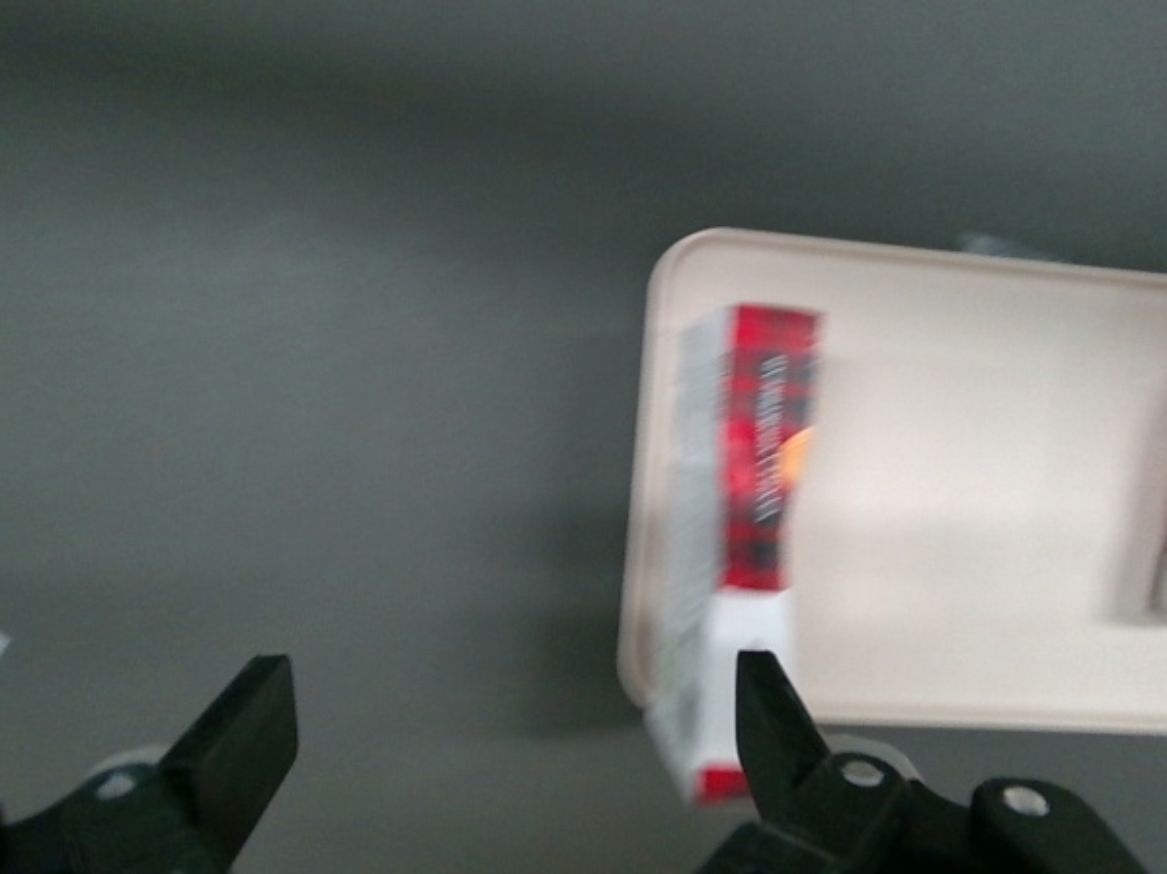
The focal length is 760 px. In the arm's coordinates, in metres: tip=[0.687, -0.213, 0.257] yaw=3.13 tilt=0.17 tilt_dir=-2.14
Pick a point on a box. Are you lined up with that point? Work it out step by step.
Box: pixel (765, 445)
Going straight down, the gripper lands at: (498, 504)
Offset right in the picture: about 0.115 m
Offset up in the picture: about 0.036 m
Picture right, in the arm's axes = (cos(yaw), sin(yaw)) = (cos(3.13), sin(3.13)) = (-1.000, 0.012)
Picture up, in the arm's axes = (-sin(yaw), cos(yaw)) = (-0.012, -1.000)
Move = offset right * picture right + offset up * picture up = 0.115 * (-1.000, 0.012) + 0.036 * (-0.012, -1.000) = (-0.115, -0.035) m
Goal = tip + move = (0.687, -0.213) + (-0.115, -0.035) = (0.572, -0.248) m
Distance to move = sqrt((-0.115)^2 + (-0.035)^2) = 0.120 m
Lined up (within 0.02 m)? 0.120 >= 0.02, so no
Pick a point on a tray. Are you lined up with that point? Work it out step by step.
Tray: pixel (953, 525)
Going straight down, the gripper lands at: (498, 504)
Offset right in the picture: about 0.261 m
Offset up in the picture: about -0.018 m
Picture right, in the arm's axes = (cos(yaw), sin(yaw)) = (cos(3.13), sin(3.13)) = (-1.000, 0.012)
Picture up, in the arm's axes = (-sin(yaw), cos(yaw)) = (-0.012, -1.000)
Move = offset right * picture right + offset up * picture up = 0.261 * (-1.000, 0.012) + (-0.018) * (-0.012, -1.000) = (-0.261, 0.021) m
Goal = tip + move = (0.687, -0.213) + (-0.261, 0.021) = (0.426, -0.192) m
Distance to move = sqrt((-0.261)^2 + 0.021^2) = 0.262 m
Lined up (within 0.02 m)? 0.262 >= 0.02, so no
